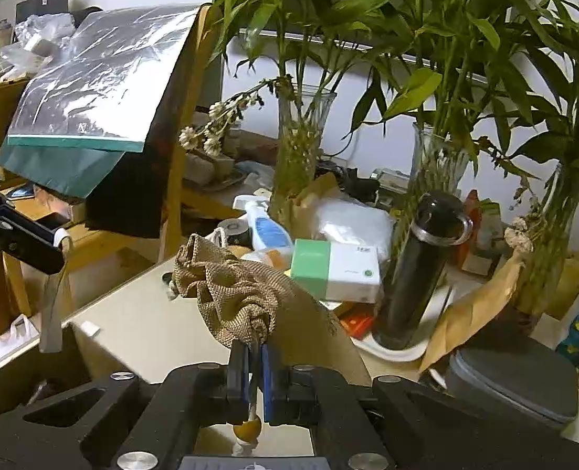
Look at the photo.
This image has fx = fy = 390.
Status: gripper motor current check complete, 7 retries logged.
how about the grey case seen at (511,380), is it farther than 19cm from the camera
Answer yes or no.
yes
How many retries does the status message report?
7 retries.
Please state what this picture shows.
The picture shows a black gripper holding a piece of brown woven fabric above a cluttered table with tall plants in glass vases.
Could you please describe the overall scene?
A black robotic gripper holds a brown woven cloth item over a light-coloured table. The table is crowded with household items, including a dark bottle, a green and white box and leafy plants in glass vases. A wooden chair with silvery sheeting draped near it stands on the left.
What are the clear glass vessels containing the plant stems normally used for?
They are normally used for holding plants or cut flowers in water.
